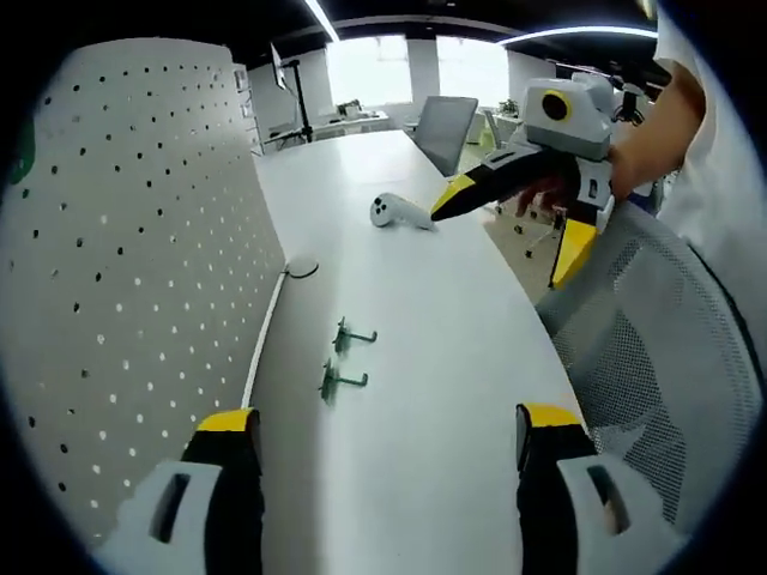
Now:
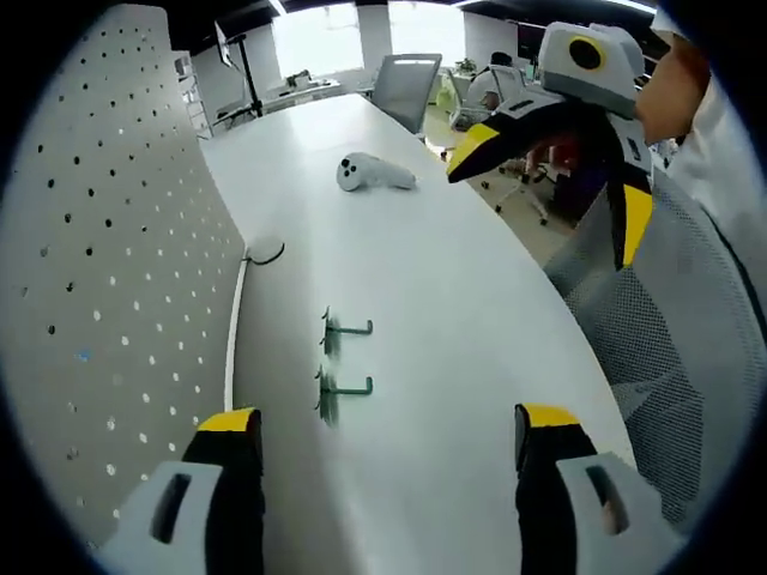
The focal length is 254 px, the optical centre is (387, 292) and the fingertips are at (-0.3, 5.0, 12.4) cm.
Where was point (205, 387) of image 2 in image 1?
[230, 380]
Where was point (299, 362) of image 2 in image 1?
[313, 366]
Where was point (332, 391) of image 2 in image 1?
[335, 379]
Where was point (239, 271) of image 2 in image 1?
[276, 282]
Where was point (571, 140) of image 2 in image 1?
[559, 186]
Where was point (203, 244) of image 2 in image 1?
[239, 250]
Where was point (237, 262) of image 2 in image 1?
[275, 274]
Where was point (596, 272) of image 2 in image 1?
[585, 311]
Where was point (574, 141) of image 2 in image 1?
[562, 187]
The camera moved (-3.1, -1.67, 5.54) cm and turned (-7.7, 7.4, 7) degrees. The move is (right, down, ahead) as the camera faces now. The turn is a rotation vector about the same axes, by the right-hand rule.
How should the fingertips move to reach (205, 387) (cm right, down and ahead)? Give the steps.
Same point in image 1: (230, 380)
Lens distortion: too large to triangulate
Depth ≈ 15.9 cm
Right of the camera ≈ -15.0 cm
Down from the camera ≈ 7.8 cm
Offset = (right, down, depth) − fingertips = (-15.0, 7.8, 15.9) − (-0.3, 5.0, 12.4) = (-14.7, 2.8, 3.5) cm
Between the fingers? no
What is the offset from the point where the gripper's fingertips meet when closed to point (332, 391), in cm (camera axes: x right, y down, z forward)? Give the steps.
Same point in image 1: (335, 379)
Lens distortion: small
Corrected for the turn = (335, 379) rotated by (7.7, -7.4, -7) degrees = (311, 352)
Shift in y = 352 − 391 = -39 px
Pixels from centre = 352 − 292 = 60 px
Depth = (focal length × move down − pixels from centre × move ahead) ÷ shift = (254 × (-1.67) − 60 × 5.54) ÷ (-39) = (-424.18 − 332.4) ÷ (-39) = -756.58 ÷ (-39) = 19.4 cm
Right of the camera ≈ -4.5 cm
Down from the camera ≈ 8.1 cm
Offset = (right, down, depth) − fingertips = (-4.5, 8.1, 19.4) − (-0.3, 5.0, 12.4) = (-4.2, 3.1, 7.0) cm
Between the fingers? no
